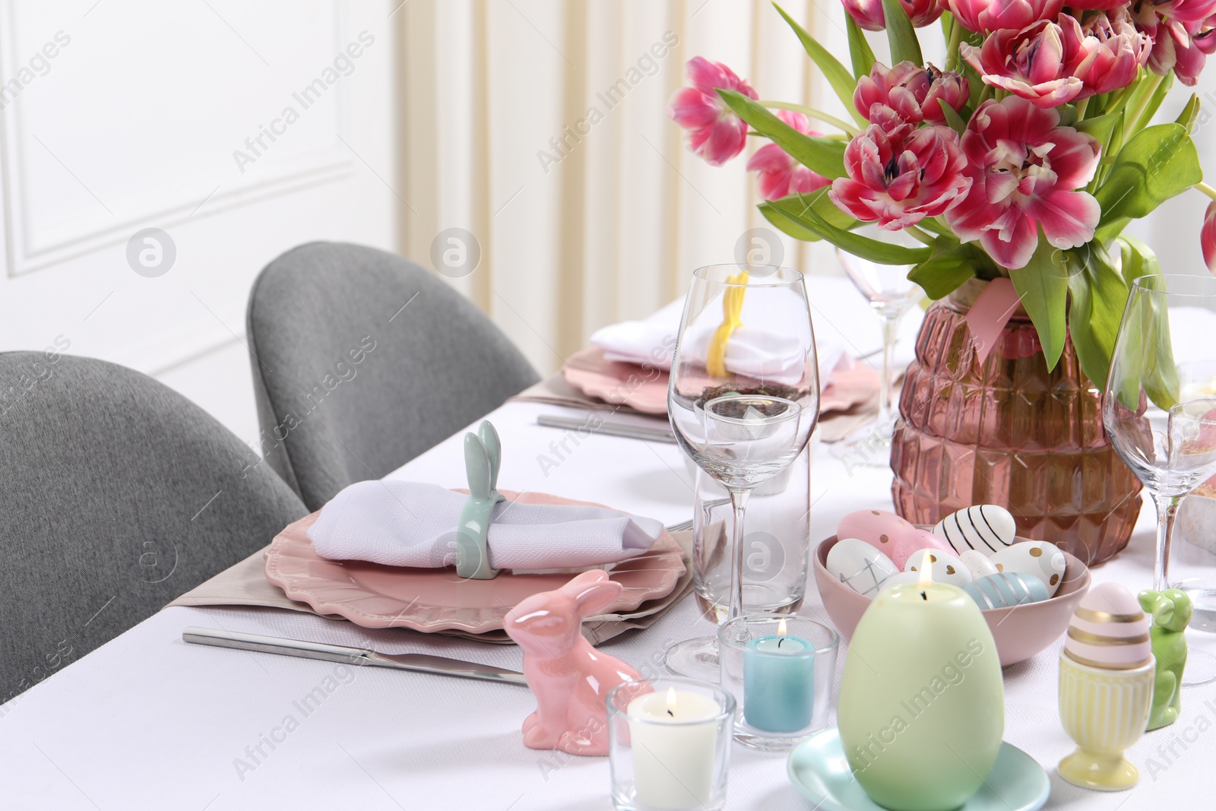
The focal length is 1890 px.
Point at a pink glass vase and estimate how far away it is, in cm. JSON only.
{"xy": [1008, 438], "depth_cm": 124.2}
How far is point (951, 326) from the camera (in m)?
1.262
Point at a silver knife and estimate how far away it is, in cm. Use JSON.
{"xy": [352, 656], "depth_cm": 111.5}
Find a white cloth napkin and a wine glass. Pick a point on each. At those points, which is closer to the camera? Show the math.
White cloth napkin: pixel (508, 536), depth ≈ 120.3 cm
Wine glass: pixel (739, 397), depth ≈ 109.1 cm
Compare the depths: 109.1 < 120.3
Answer: wine glass
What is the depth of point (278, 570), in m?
1.203
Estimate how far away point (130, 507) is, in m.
1.383
